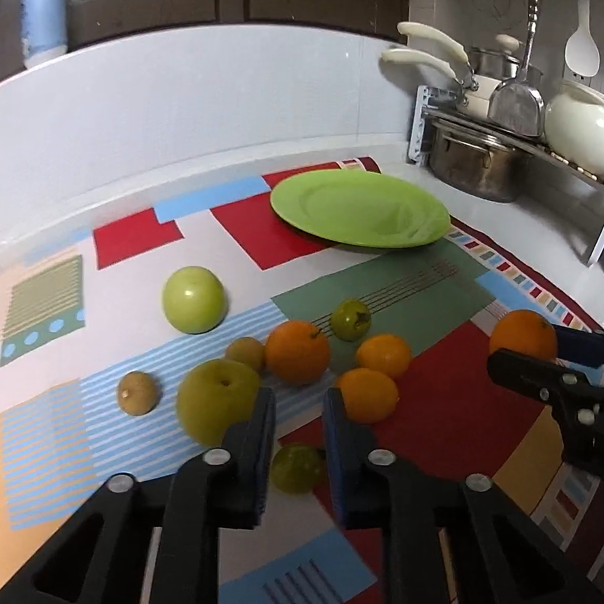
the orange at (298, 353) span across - 39 millimeters
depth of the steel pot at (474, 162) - 429 millimeters
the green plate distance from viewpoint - 384 millimeters
